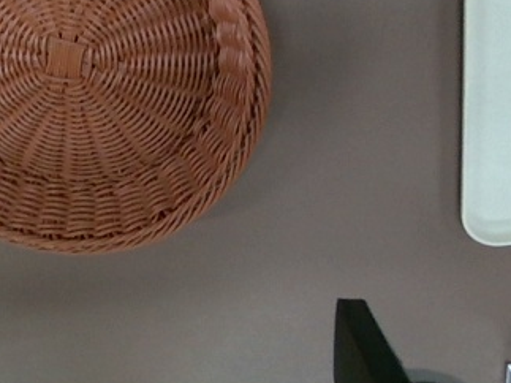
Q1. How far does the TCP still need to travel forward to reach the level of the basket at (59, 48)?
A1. 29.8cm

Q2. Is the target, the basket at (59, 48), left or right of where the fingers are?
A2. left

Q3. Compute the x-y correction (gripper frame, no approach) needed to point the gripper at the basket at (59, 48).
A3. left 9.3cm; up 5.0cm

